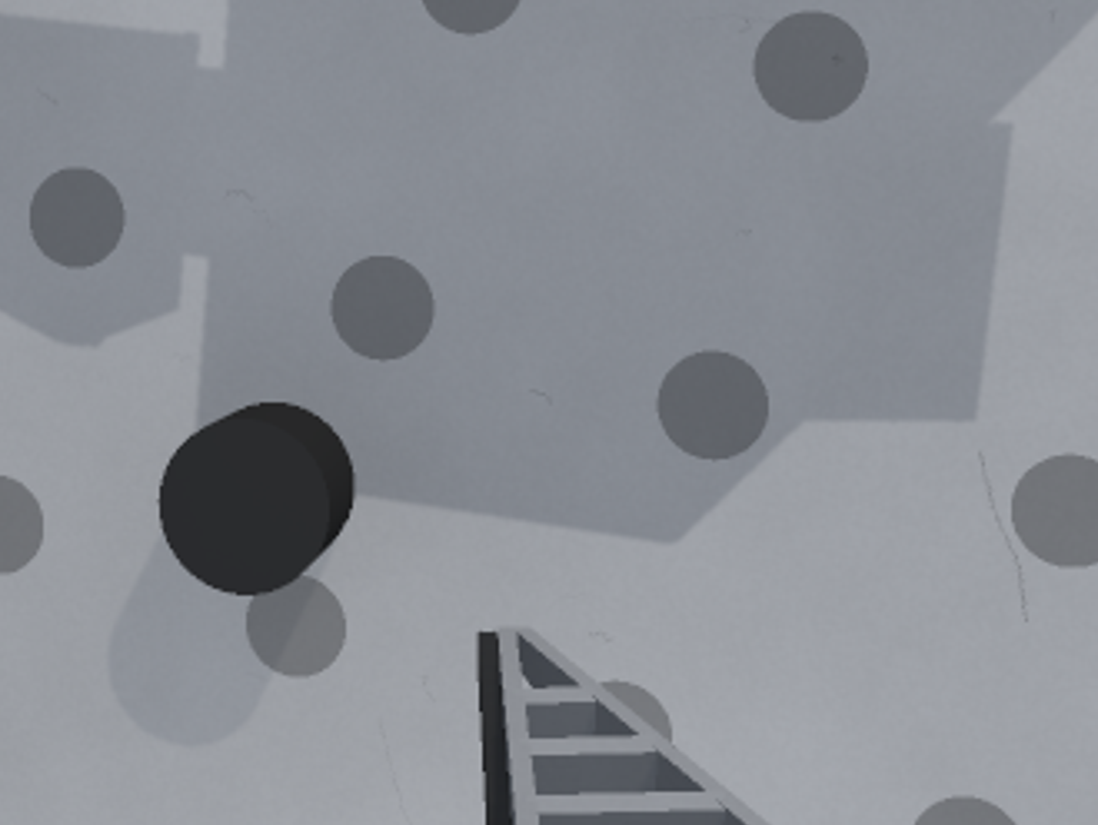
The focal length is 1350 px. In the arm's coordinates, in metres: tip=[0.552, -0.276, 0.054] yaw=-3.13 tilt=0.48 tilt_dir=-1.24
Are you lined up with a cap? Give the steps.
Cap: pixel (257, 497)
Where the gripper would land: (280, 572)
Error right in the image ~ 0.002 m
Error up in the image ~ 0.012 m
Image right, in the arm's axes = (cos(yaw), sin(yaw)) = (cos(-3.13), sin(-3.13)) = (-1.000, -0.012)
Image up, in the arm's axes = (-sin(yaw), cos(yaw)) = (0.012, -1.000)
Move = error right * image right + error up * image up = 0.002 * (-1.000, -0.012) + 0.012 * (0.012, -1.000) = (-0.002, -0.012) m
Target = tip + move = (0.552, -0.276) + (-0.002, -0.012) = (0.550, -0.288) m
Length of the move = sqrt((-0.002)**2 + (-0.012)**2) = 0.012 m
Lined up (within 0.02 m)? 0.012 < 0.02, so yes
